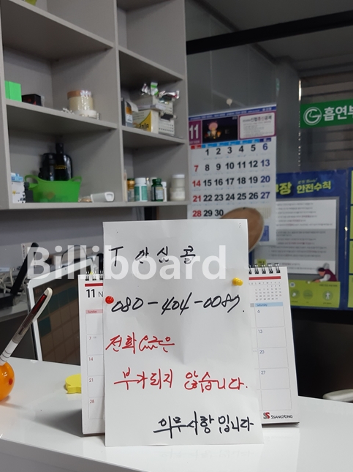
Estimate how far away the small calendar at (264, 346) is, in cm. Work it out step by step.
Edges: (79, 349), (294, 349)
Physical size ≈ 27.0 cm
Size in the image = 294 - 79 = 215 px
Focal length ≈ 530 px
Distance from the camera = focal length × physical size / size in the image = 530 × 27.0 / 215 = 66.6 cm
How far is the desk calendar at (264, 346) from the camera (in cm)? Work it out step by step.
Edges: (79, 349), (294, 349)
Physical size ≈ 27.0 cm
Size in the image = 294 - 79 = 215 px
Distance from the camera = focal length × physical size / size in the image = 530 × 27.0 / 215 = 66.6 cm
